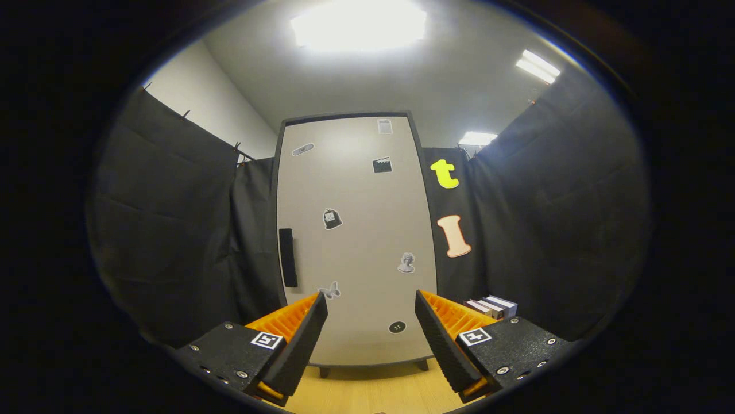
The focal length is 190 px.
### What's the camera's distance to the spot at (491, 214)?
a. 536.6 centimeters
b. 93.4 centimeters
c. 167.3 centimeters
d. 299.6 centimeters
b. 93.4 centimeters

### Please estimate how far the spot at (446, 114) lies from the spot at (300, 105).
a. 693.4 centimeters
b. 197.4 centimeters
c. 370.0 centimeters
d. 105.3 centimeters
b. 197.4 centimeters

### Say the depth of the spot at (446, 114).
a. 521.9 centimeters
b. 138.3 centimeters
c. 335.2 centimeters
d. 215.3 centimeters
d. 215.3 centimeters

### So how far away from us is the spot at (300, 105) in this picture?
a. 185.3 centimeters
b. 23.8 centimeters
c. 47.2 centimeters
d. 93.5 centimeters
a. 185.3 centimeters

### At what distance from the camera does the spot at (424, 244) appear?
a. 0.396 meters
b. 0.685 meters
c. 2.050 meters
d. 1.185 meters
a. 0.396 meters

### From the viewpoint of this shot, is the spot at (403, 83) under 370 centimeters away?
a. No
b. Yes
b. Yes

